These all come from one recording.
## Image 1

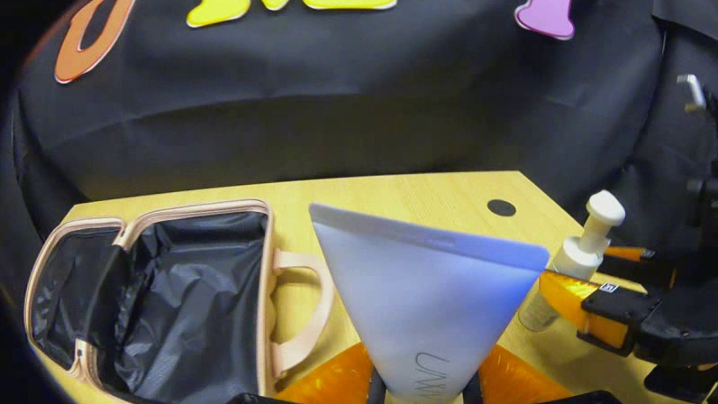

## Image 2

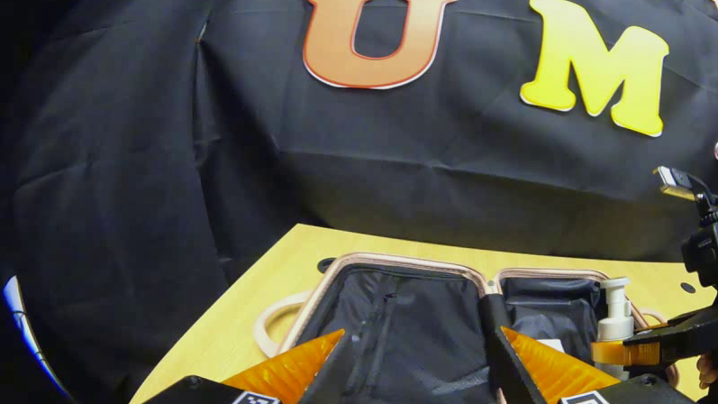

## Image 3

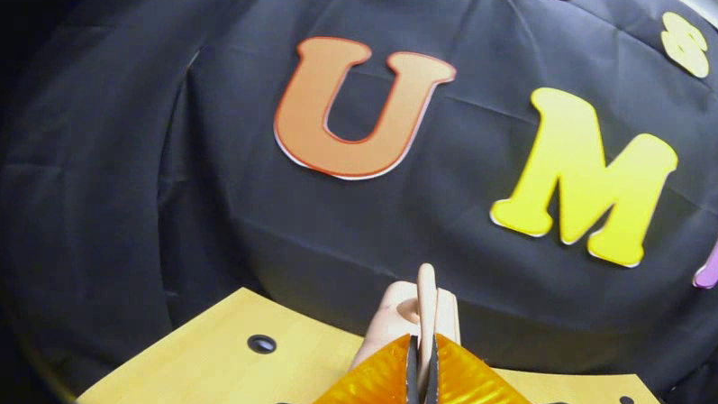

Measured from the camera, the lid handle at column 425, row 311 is 0.128 meters away.
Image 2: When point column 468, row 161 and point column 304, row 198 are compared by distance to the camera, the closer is point column 468, row 161.
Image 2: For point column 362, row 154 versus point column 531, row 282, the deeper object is point column 362, row 154.
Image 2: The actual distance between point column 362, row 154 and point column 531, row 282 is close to 0.372 meters.
